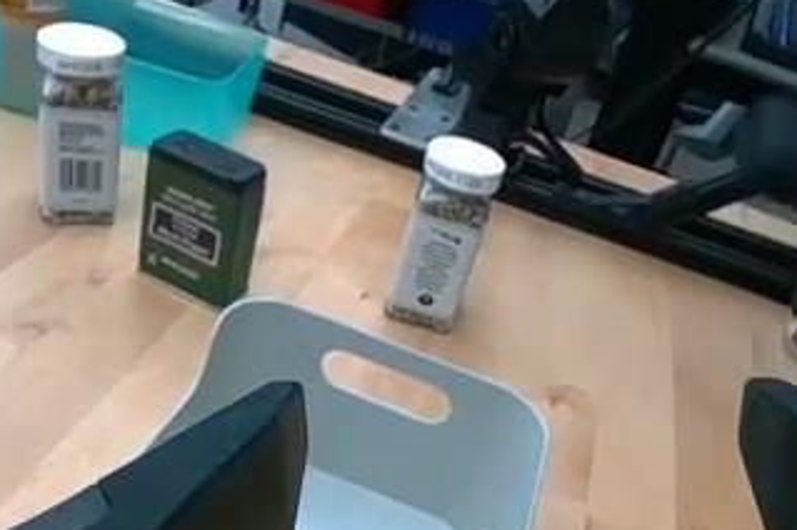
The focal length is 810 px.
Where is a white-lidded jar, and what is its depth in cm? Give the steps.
Position in the image: (78, 48)
Endpoints: (81, 23), (81, 221)
Size in pixels = 221 - 23 = 198 px
True size ~ 11.1 cm
Depth = focal length * true size / size in pixels = 810 * 11.1 / 198 = 45.4 cm
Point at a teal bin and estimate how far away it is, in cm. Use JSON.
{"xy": [191, 103], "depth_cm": 54.7}
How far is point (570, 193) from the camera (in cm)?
65.5
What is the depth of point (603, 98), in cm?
115.4
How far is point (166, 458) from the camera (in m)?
0.080
